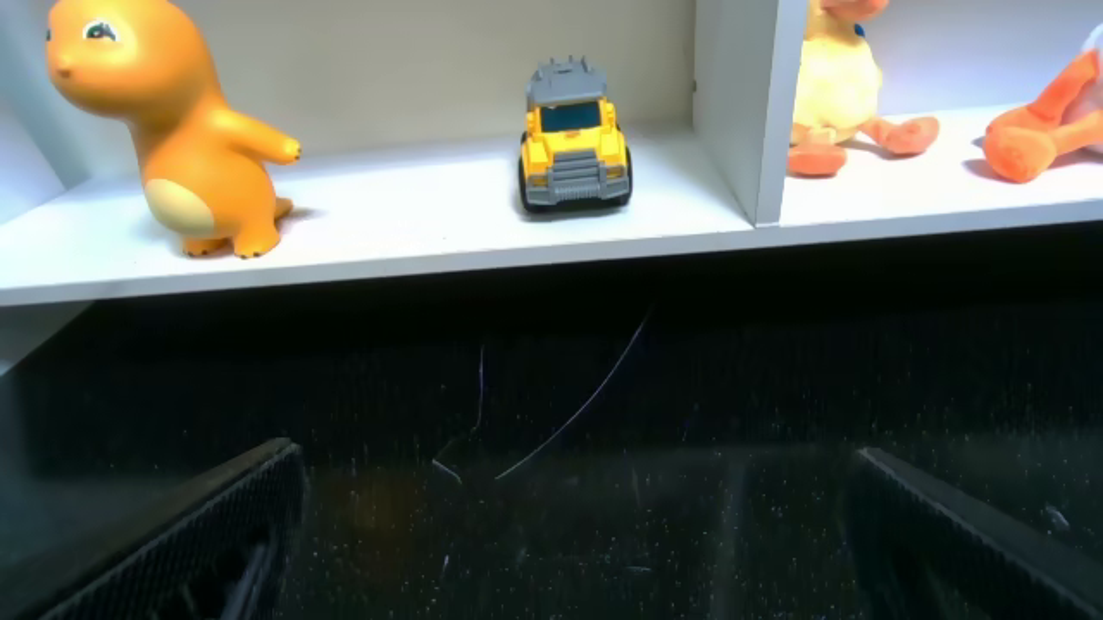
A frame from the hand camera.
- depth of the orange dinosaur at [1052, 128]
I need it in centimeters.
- 29.4 centimeters
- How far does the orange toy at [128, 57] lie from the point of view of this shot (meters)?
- 0.253 meters
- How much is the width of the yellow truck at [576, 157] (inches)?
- 2.1 inches
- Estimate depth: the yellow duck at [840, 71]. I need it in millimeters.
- 332 millimeters
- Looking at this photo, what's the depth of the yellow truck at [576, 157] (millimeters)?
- 295 millimeters
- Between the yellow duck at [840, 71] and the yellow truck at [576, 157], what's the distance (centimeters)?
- 17.7 centimeters
